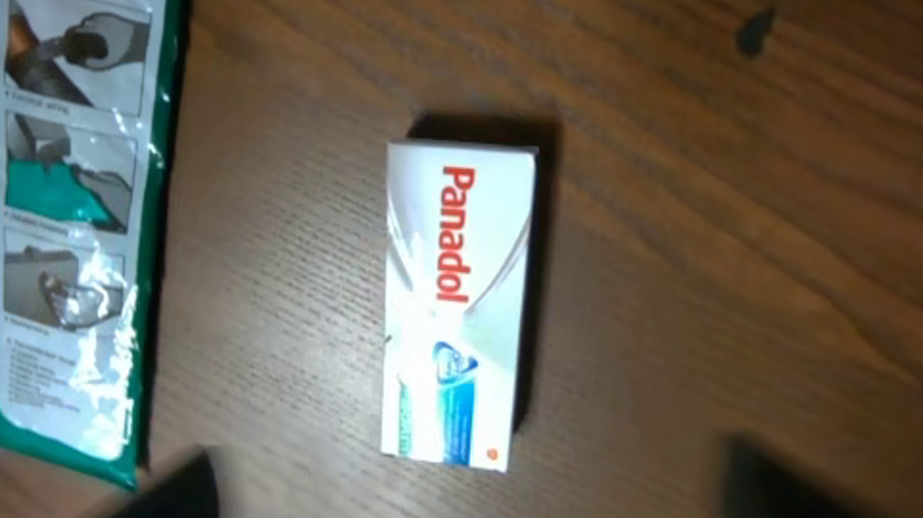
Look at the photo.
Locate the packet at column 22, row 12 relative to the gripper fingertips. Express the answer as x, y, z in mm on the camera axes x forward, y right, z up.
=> [131, -159, 128]
